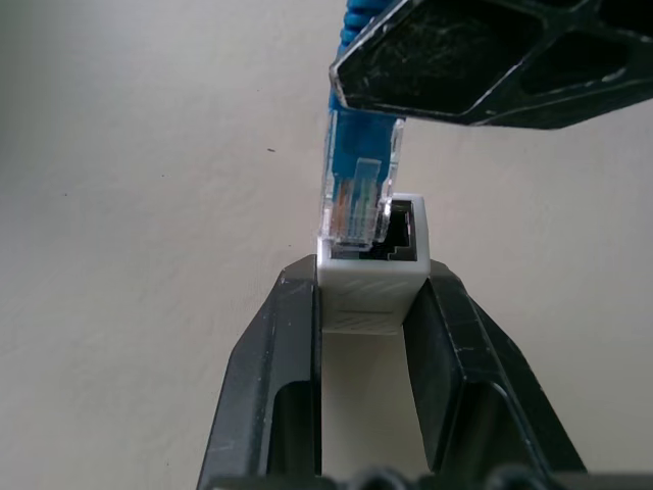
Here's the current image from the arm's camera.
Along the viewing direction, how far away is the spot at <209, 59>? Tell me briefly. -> 0.130 metres.
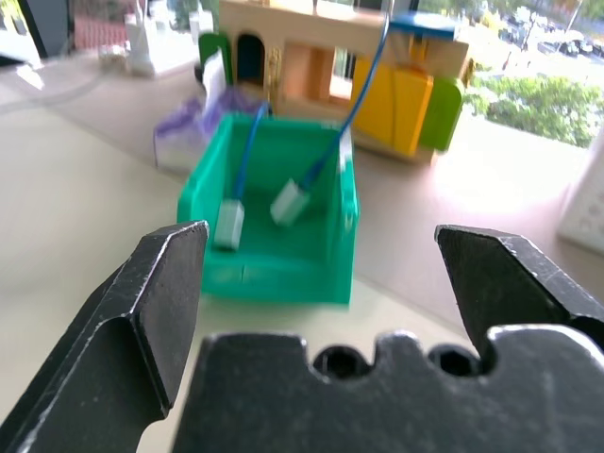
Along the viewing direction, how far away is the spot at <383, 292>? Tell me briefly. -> 0.268 metres.
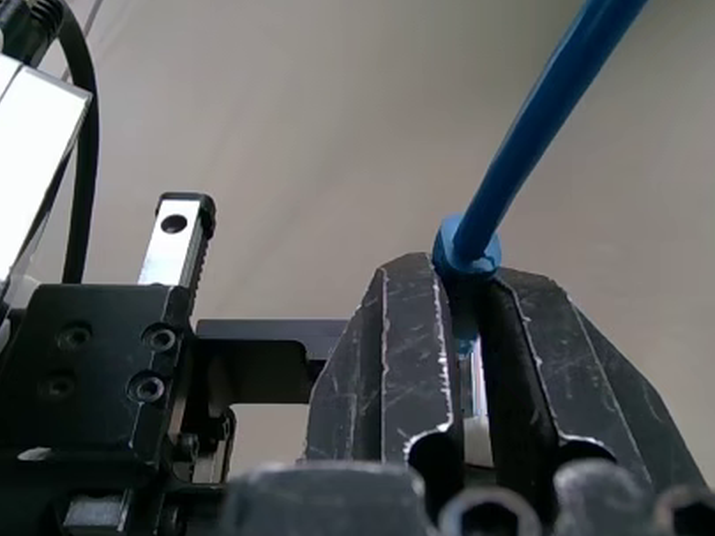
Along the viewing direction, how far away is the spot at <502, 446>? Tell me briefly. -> 0.074 metres.
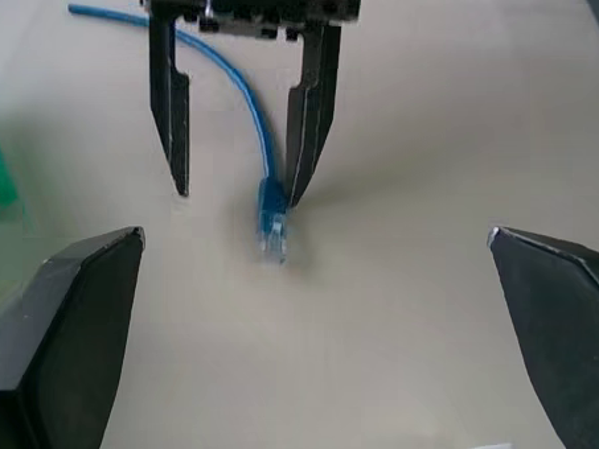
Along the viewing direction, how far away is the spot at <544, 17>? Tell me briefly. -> 0.298 metres.
